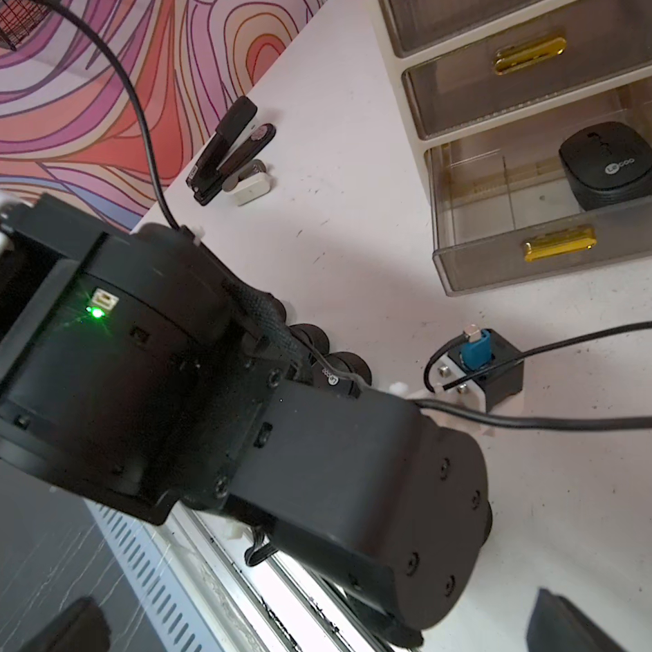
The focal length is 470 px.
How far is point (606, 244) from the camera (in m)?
0.37
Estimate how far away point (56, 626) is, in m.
0.08
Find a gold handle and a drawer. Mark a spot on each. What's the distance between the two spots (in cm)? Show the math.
Gold handle: pixel (527, 54), depth ≈ 36.5 cm
Drawer: pixel (606, 34), depth ≈ 35.5 cm
Offset across the image ≈ 5.6 cm
Depth offset = 36.5 - 35.5 = 1.0 cm
Straight-line distance = √(offset across the image² + depth offset²) = √(5.6² + 1.0²) = 5.7 cm
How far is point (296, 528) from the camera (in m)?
0.14
